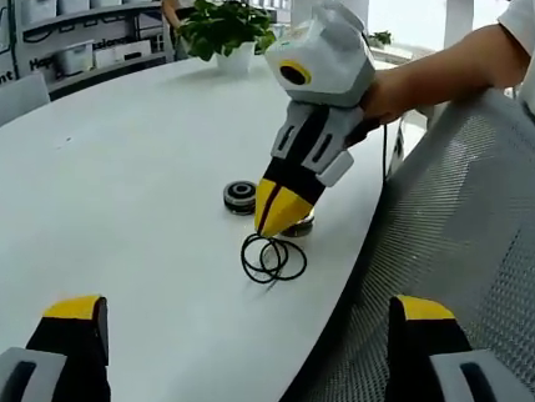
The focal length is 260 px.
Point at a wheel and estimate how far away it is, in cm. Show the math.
Position in the image: (237, 197)
Endpoints: (239, 181), (239, 214)
Apparent size = 214 - 181 = 33 px
Physical size: about 3.9 cm
Depth = focal length * physical size / apparent size = 260 * 3.9 / 33 = 30.7 cm
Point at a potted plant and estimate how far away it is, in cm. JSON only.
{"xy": [227, 26], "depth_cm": 78.7}
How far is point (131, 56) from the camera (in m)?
2.200
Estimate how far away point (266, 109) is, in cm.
58.7
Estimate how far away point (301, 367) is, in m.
0.153
